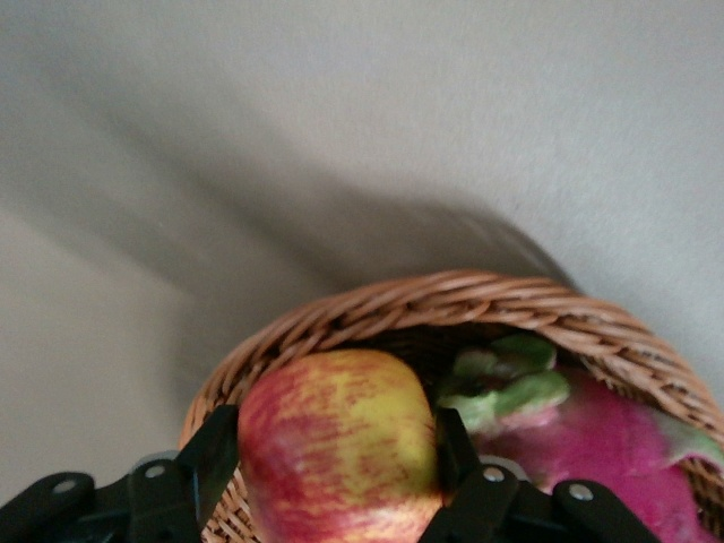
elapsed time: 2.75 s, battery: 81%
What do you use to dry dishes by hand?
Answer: A dish towel
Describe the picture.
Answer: A black gripper is positioned around a red and yellow apple in a wicker basket, next to a pink dragon fruit with green tips, against a plain pale surface.
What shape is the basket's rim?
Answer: The basket's rim is curved and rounded.
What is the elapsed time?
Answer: 2.75 s
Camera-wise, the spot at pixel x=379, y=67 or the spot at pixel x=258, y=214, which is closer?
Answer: The spot at pixel x=379, y=67.
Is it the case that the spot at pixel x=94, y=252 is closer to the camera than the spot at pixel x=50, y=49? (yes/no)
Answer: No.
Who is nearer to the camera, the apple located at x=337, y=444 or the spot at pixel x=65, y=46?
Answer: The apple located at x=337, y=444.
